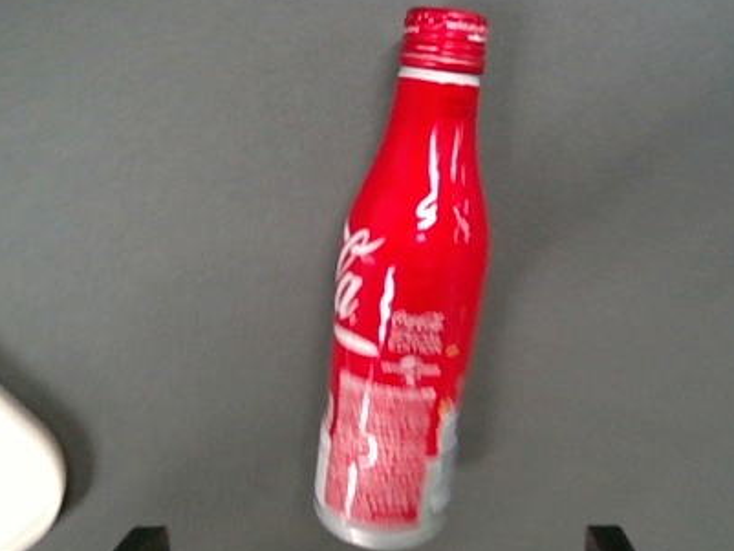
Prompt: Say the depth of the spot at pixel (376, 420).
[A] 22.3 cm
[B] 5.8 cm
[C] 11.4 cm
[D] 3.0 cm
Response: [A]

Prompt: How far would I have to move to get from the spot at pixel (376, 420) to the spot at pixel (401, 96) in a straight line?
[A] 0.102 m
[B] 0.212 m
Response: [A]

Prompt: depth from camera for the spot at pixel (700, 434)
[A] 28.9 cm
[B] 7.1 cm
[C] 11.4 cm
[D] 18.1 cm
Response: [A]

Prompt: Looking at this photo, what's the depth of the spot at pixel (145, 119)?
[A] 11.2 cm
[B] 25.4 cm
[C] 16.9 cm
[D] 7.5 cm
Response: [B]

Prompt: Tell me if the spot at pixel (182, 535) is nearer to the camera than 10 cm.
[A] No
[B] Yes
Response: [A]

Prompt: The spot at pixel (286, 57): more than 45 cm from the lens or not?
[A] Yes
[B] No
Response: [B]

